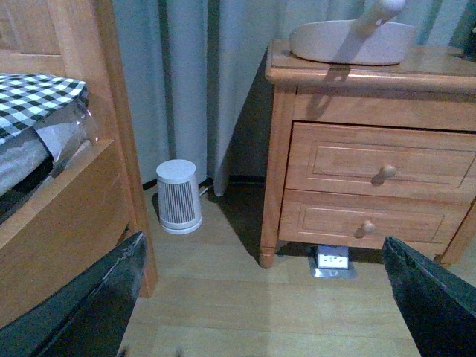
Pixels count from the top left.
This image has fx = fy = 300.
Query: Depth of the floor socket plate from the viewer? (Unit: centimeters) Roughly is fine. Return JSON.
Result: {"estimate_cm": 74}
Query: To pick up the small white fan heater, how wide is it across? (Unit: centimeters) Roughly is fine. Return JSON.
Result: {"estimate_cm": 12}
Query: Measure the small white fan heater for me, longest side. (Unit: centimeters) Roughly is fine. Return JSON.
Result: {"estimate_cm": 22}
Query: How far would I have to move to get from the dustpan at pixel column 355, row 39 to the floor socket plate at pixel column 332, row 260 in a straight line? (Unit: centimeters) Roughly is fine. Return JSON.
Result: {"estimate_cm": 50}
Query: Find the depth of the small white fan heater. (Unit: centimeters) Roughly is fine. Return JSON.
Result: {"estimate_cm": 83}
